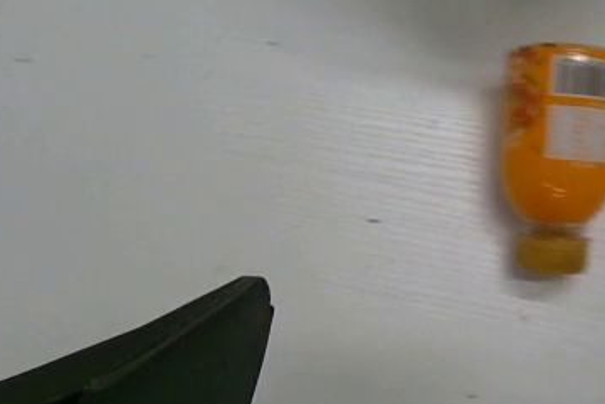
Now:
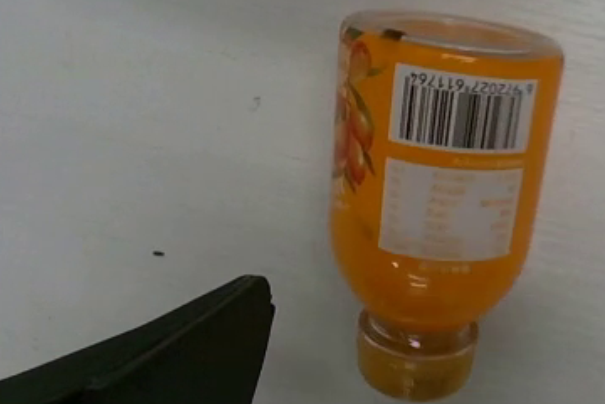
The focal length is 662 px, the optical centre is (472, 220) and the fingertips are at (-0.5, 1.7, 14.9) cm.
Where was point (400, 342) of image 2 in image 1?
[548, 235]
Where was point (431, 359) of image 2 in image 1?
[567, 242]
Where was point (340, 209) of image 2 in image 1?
[516, 147]
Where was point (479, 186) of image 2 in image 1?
[597, 117]
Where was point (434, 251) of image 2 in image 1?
[577, 155]
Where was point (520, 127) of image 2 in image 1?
out of view
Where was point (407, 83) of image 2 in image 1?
[559, 64]
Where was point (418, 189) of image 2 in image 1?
[566, 119]
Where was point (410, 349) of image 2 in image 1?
[555, 237]
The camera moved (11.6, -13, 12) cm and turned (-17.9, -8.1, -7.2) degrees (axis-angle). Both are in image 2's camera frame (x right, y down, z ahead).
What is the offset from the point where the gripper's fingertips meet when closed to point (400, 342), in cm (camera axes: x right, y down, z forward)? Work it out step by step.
In image 1: (548, 235)
Lens distortion: small
Corrected for the turn = (548, 235) rotated by (17.9, 8.1, 7.2) degrees = (662, 37)
Disparity in y = 37 − 342 = -305 px
Pixels from centre = 37 − 220 = -183 px
Depth = (focal length × move down − pixels from centre × move ahead) ÷ disparity = (662 × (-13) − (-183) × 12) ÷ (-305) = (-8606 − (-2196)) ÷ (-305) = -6410 ÷ (-305) = 21.0 cm
Right of the camera = (x − centre x) × depth ÷ focal length = (400 − 472) × 21.0 ÷ 662 = -2.3 cm
Down from the camera = (y − centre y) × depth ÷ focal length = (342 − 220) × 21.0 ÷ 662 = 3.9 cm
Offset = (right, down, depth) − fingertips = (-2.3, 3.9, 21.0) − (-0.5, 1.7, 14.9) = (-1.8, 2.2, 6.1) cm
Would the fingertips close on that exact spot? no
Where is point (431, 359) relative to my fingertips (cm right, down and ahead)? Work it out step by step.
In image 1: (567, 242)
Lens distortion: small
Corrected for the turn = (567, 242) rotated by (17.9, 8.1, 7.2) degrees = (681, 47)
Disparity in y = 47 − 359 = -312 px
Pixels from centre = 47 − 220 = -173 px
Depth = (focal length × move down − pixels from centre × move ahead) ÷ disparity = (662 × (-13) − (-173) × 12) ÷ (-312) = (-8606 − (-2076)) ÷ (-312) = -6530 ÷ (-312) = 20.9 cm
Right of the camera = (x − centre x) × depth ÷ focal length = (431 − 472) × 20.9 ÷ 662 = -1.3 cm
Down from the camera = (y − centre y) × depth ÷ focal length = (359 − 220) × 20.9 ÷ 662 = 4.4 cm
Offset = (right, down, depth) − fingertips = (-1.3, 4.4, 20.9) − (-0.5, 1.7, 14.9) = (-0.8, 2.7, 6.0) cm
Would the fingertips close on that exact spot? no
